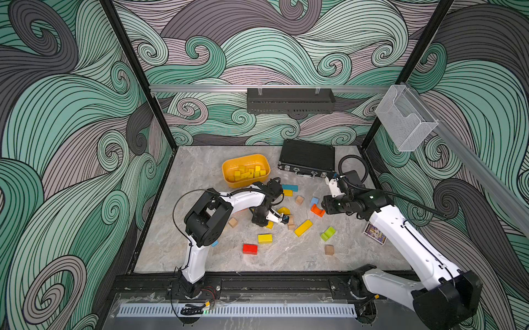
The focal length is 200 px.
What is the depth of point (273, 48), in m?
0.845
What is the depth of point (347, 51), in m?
0.861
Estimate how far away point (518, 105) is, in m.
0.532
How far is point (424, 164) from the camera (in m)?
0.835
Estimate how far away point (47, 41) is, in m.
0.533
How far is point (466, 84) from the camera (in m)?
0.658
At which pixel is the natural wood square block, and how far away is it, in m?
(299, 200), 0.973 m
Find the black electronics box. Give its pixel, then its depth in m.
(294, 153), 1.153 m
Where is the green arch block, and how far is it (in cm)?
(327, 234), 86.7 cm
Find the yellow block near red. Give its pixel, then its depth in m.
(262, 239), 0.848 m
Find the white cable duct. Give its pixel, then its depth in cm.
(330, 310), 71.4 cm
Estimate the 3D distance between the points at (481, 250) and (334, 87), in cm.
79.9
